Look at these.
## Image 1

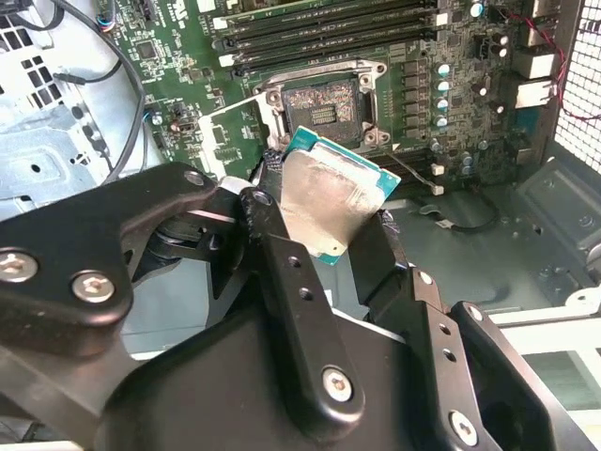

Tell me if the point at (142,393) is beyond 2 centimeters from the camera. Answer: Yep.
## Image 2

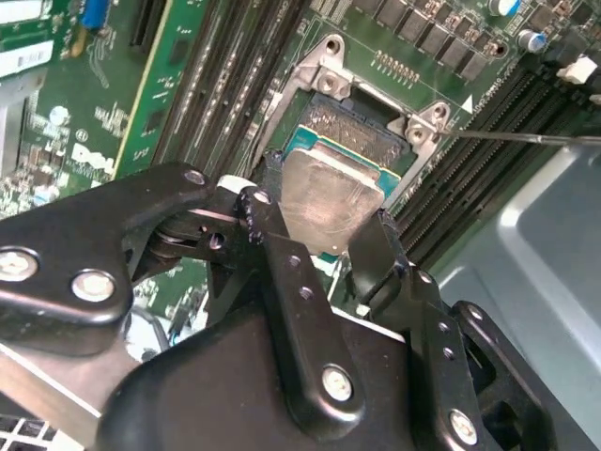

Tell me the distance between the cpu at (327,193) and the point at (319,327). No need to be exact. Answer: Roughly 8 centimeters.
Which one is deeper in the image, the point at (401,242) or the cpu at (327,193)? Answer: The point at (401,242).
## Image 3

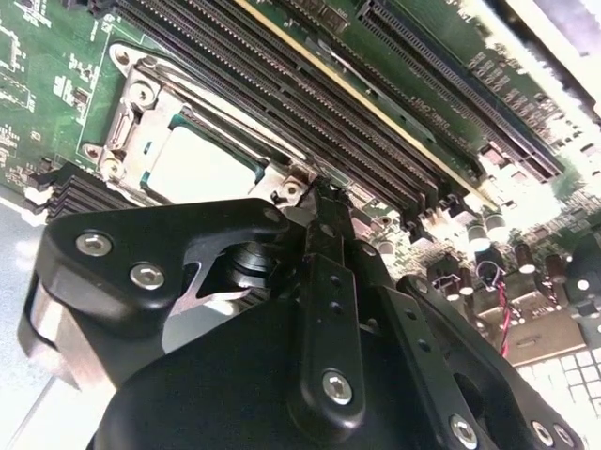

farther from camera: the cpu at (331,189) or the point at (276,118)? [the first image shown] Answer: The point at (276,118).
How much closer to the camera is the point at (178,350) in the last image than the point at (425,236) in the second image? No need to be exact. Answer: 14 centimeters.
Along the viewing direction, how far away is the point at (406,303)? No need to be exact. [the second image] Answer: Roughly 11 centimeters.
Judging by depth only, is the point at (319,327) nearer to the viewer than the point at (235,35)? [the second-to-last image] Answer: Yep.
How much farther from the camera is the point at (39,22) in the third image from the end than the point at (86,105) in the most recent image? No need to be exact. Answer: 12 centimeters.
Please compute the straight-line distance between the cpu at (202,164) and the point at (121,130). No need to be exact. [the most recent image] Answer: Roughly 4 centimeters.
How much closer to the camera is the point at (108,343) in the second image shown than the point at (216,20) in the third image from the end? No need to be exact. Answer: 18 centimeters.
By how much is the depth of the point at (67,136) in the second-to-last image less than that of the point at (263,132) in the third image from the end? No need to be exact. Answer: 14 centimeters.
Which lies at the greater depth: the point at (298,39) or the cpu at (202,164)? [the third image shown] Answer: The cpu at (202,164).
